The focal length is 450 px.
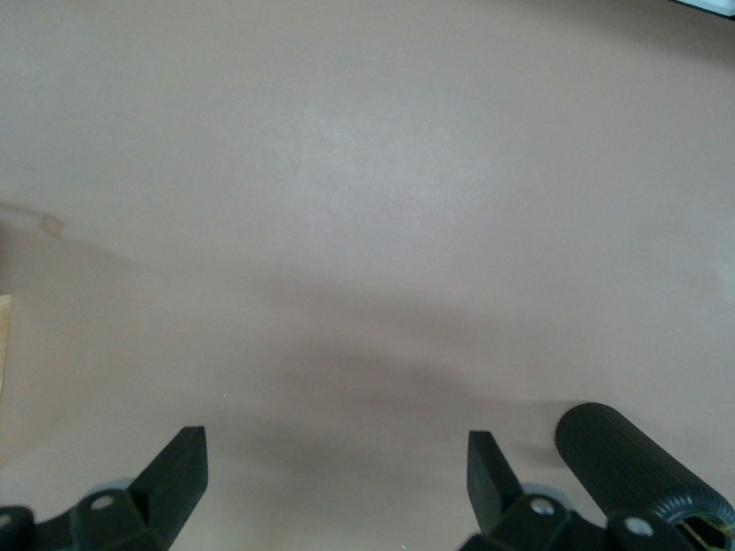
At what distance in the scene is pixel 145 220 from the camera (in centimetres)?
55.0

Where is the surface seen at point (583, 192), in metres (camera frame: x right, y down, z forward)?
(0.262, -0.105, 0.543)

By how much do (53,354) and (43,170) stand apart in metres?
0.23

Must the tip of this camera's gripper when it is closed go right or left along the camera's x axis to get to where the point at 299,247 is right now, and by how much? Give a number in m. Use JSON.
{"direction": "left", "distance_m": 0.078}

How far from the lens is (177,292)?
1.839 feet

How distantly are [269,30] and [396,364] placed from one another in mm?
435

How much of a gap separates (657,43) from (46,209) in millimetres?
768

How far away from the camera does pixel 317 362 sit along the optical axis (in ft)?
1.87

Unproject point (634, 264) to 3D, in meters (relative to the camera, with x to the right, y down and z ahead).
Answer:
(0.332, -0.016, 0.554)

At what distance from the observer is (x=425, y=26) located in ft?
1.71

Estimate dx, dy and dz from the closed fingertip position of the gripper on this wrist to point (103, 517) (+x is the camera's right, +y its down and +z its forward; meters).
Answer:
(-0.050, -0.005, -0.063)

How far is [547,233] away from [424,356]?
21.7 cm

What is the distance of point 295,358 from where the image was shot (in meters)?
0.57

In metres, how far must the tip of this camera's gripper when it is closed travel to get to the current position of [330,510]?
0.50

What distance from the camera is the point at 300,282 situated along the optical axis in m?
0.56

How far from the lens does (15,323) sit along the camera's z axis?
56.5 cm

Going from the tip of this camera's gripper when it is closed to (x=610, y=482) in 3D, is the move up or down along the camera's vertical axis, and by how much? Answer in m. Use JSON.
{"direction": "down", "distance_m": 0.151}

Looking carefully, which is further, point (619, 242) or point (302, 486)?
point (302, 486)

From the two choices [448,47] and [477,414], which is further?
[477,414]

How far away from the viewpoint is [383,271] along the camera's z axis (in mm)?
556

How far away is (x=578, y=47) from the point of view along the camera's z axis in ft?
1.71

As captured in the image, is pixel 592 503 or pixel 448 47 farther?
pixel 592 503

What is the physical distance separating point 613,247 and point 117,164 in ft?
2.04

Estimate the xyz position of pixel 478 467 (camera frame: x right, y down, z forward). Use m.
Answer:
(0.032, 0.057, 0.133)

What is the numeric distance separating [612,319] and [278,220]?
44.0cm
